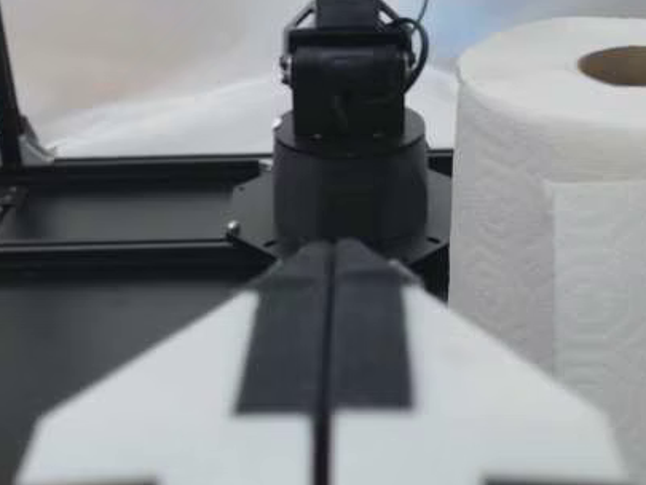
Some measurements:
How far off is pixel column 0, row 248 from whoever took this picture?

82.3 cm.

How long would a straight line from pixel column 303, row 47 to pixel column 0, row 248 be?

29.4 cm.

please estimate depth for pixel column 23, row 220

91.1 cm.

